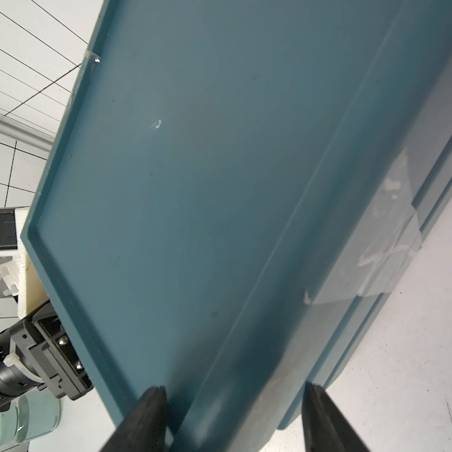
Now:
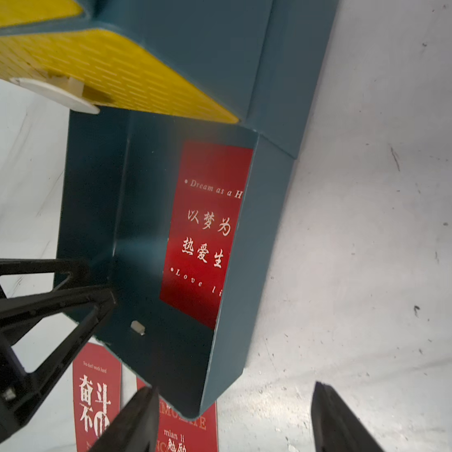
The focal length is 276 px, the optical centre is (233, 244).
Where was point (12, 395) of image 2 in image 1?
moved
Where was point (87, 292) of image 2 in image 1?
moved
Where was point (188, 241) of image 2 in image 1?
hidden
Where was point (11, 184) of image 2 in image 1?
hidden
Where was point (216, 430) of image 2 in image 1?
out of view
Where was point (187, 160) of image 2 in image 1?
hidden
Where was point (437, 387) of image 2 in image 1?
out of view
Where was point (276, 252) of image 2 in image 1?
hidden
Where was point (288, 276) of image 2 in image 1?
out of view
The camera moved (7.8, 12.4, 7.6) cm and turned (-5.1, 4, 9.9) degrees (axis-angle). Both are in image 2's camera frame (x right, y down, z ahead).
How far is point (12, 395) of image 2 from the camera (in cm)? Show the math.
In image 1: it moved, so can't triangulate
Depth by eye ≈ 14.4 cm
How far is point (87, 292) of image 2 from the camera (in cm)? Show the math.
In image 1: it moved, so can't triangulate
Depth by eye ≈ 17.3 cm
